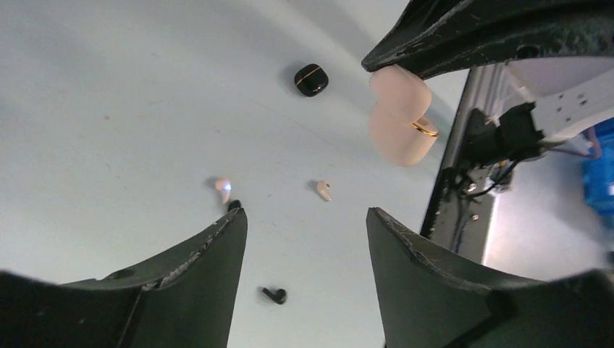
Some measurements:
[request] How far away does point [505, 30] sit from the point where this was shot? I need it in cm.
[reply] 13.8
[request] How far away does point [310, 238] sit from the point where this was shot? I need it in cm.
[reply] 42.5
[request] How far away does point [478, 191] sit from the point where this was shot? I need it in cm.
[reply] 57.1
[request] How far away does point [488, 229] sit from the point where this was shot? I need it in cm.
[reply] 56.6
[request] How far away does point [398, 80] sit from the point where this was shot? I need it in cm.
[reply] 17.1
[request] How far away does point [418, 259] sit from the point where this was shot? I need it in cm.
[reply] 8.4
